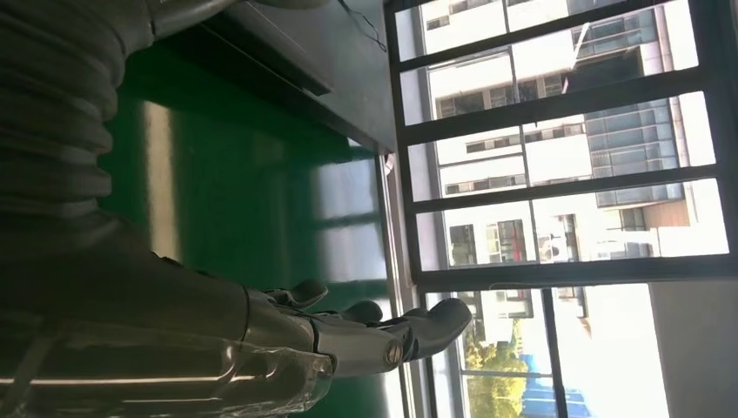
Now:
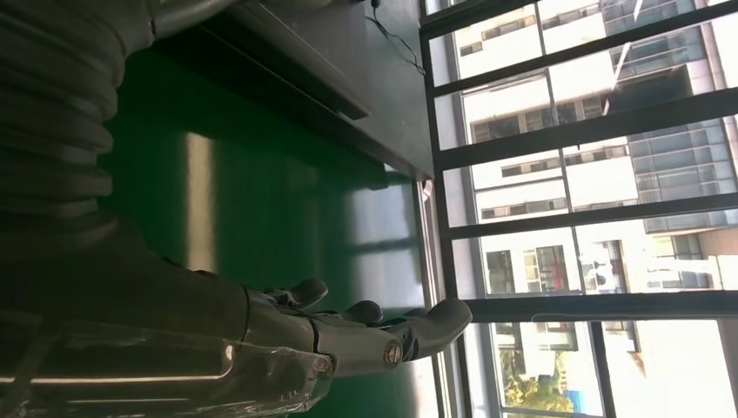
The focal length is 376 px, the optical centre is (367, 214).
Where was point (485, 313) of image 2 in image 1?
[446, 283]
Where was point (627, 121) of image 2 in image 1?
[583, 100]
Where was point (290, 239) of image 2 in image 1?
[255, 213]
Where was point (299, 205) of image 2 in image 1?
[264, 180]
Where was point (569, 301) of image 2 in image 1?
[524, 270]
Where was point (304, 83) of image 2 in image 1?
[266, 59]
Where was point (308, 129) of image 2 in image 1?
[272, 104]
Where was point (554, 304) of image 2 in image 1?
[511, 273]
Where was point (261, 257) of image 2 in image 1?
[227, 230]
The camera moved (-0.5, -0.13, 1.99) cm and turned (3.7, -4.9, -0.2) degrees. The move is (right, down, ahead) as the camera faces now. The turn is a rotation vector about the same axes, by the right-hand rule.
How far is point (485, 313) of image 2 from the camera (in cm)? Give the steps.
Same point in image 1: (446, 283)
Lens distortion: small
With the camera's turn undone = (446, 283) rotated by (-3.7, 4.9, 0.2) degrees = (481, 311)
Shift in x = 481 − 485 = -4 px, too small to triangulate
Estimated depth ≈ 238.6 cm
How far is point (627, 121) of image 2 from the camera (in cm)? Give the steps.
Same point in image 1: (583, 100)
Lens distortion: small
With the camera's turn undone = (583, 100) rotated by (-3.7, 4.9, 0.2) degrees = (624, 121)
Shift in x = 624 − 627 = -3 px, too small to triangulate
Estimated depth ≈ 209.5 cm
